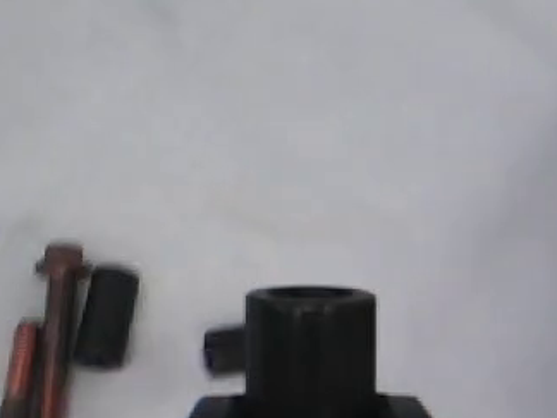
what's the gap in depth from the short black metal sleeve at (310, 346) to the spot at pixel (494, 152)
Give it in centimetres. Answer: 29.7 cm
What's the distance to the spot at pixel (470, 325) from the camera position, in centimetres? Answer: 36.0 cm
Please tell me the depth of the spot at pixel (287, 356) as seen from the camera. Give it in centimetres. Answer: 10.5 cm
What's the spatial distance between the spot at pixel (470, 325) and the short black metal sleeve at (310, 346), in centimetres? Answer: 26.9 cm
